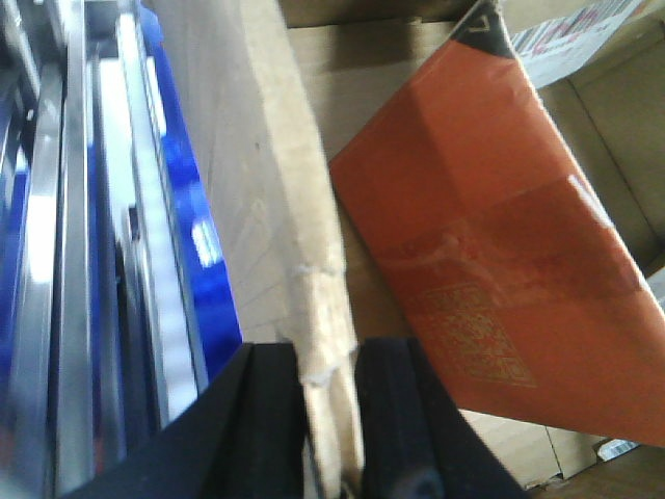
Checking: how far is the orange packet at pixel x=488, y=230 from my camera right now (cm)?
18.6 cm
Tell me the distance between the camera and the surface at x=517, y=29. [cm]
24.3 cm
The surface at x=213, y=140 closer than the surface at x=502, y=472? (yes/no)
no
Estimate depth: the surface at x=641, y=253. [cm]
34.5 cm
